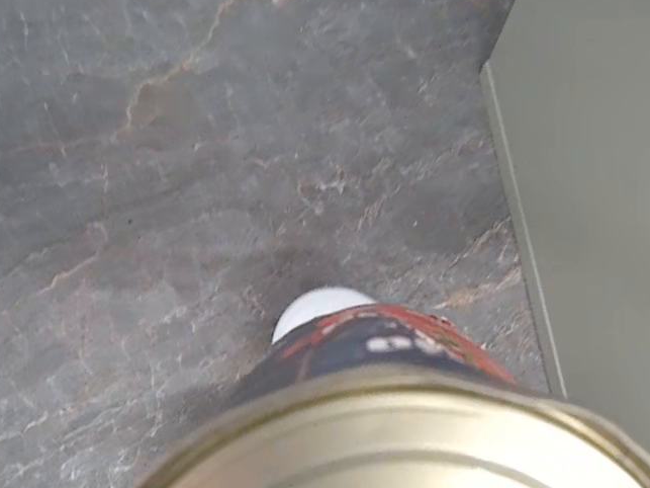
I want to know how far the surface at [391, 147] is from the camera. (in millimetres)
The camera sees the surface at [391, 147] at a depth of 555 mm.

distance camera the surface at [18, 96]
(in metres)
The z-distance from the camera to the surface at [18, 96] is 0.541 m.

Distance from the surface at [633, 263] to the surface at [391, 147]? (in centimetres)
The surface at [391, 147] and the surface at [633, 263] sit about 23.1 cm from each other.

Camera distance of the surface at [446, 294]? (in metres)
The estimated depth of the surface at [446, 294] from the camera is 0.508 m.

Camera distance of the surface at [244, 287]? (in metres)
The estimated depth of the surface at [244, 287] from the camera is 0.496 m.

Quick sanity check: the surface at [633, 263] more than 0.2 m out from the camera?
yep

